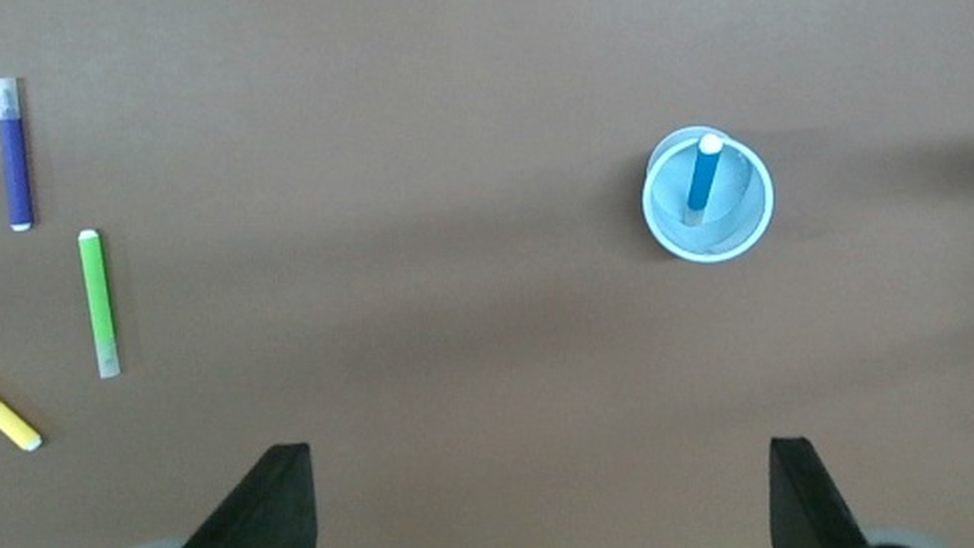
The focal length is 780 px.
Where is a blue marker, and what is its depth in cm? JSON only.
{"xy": [7, 85], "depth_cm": 66.4}
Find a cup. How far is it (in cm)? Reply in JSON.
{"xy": [742, 195], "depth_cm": 59.6}
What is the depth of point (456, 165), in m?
0.645
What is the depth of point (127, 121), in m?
0.663
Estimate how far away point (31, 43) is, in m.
0.660
